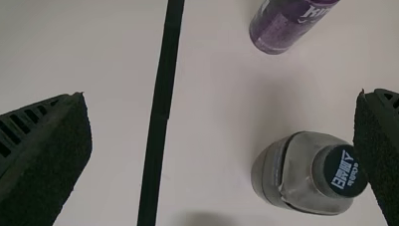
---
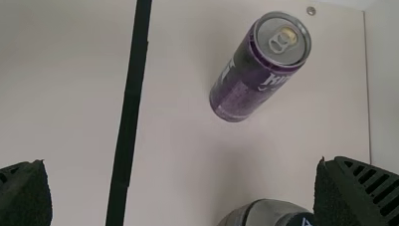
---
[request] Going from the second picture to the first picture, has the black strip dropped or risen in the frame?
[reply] Risen
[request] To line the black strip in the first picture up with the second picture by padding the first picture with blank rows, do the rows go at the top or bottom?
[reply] Top
